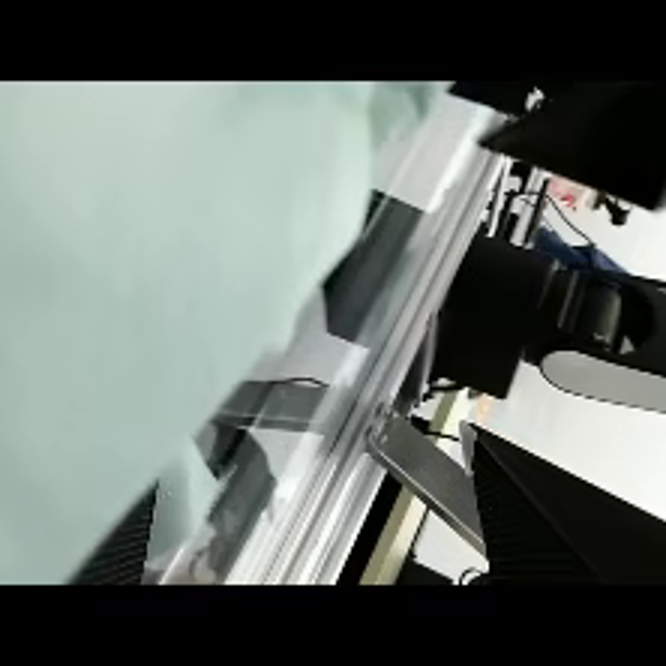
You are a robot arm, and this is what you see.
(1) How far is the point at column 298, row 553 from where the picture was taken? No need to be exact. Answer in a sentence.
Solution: The depth of the point at column 298, row 553 is 45 centimeters.
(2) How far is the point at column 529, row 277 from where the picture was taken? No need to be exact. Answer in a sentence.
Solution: The depth of the point at column 529, row 277 is 58 centimeters.
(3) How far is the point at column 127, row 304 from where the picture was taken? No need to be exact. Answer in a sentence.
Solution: The depth of the point at column 127, row 304 is 17 centimeters.
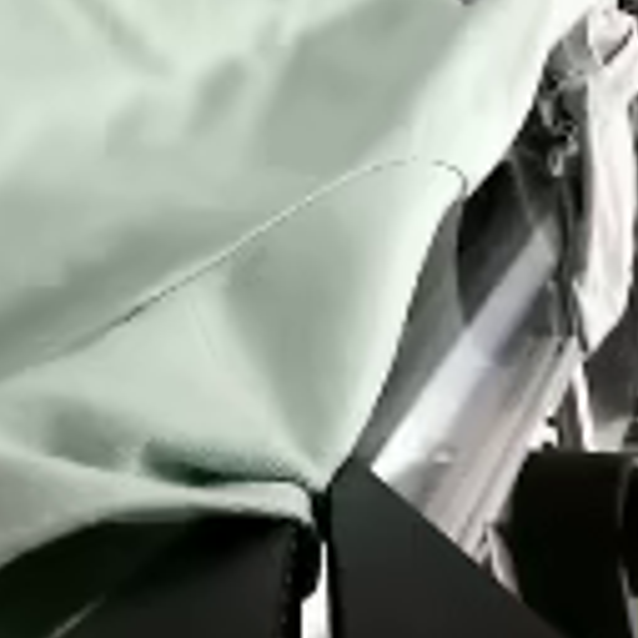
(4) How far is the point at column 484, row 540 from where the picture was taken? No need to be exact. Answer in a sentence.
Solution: The depth of the point at column 484, row 540 is 74 centimeters.
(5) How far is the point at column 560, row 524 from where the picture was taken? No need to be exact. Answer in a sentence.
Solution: The depth of the point at column 560, row 524 is 76 centimeters.
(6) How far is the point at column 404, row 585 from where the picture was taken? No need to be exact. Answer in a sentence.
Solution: The depth of the point at column 404, row 585 is 13 centimeters.
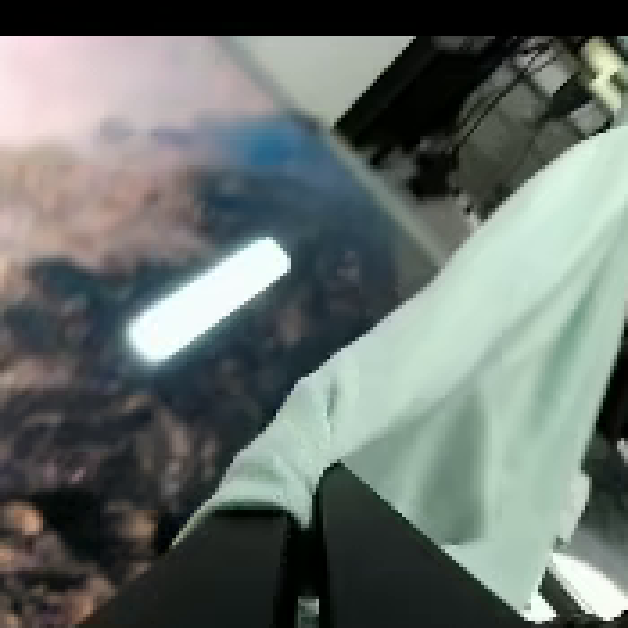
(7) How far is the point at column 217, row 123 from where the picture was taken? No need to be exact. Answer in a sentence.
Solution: The depth of the point at column 217, row 123 is 114 centimeters.
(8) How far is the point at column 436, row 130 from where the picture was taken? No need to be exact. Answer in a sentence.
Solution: The depth of the point at column 436, row 130 is 335 centimeters.
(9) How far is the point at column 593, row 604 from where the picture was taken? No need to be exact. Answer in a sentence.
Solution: The depth of the point at column 593, row 604 is 103 centimeters.
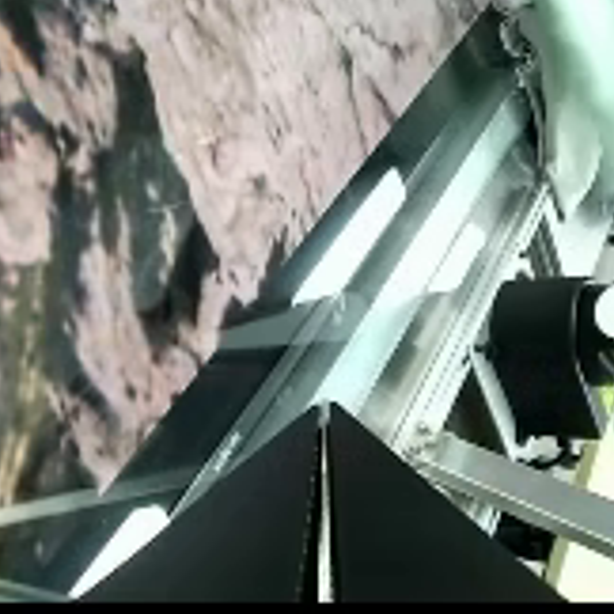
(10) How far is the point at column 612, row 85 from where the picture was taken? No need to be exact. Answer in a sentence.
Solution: The depth of the point at column 612, row 85 is 91 centimeters.
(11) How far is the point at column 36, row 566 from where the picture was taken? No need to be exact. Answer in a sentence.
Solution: The depth of the point at column 36, row 566 is 40 centimeters.
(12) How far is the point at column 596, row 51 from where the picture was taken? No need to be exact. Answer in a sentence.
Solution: The depth of the point at column 596, row 51 is 88 centimeters.
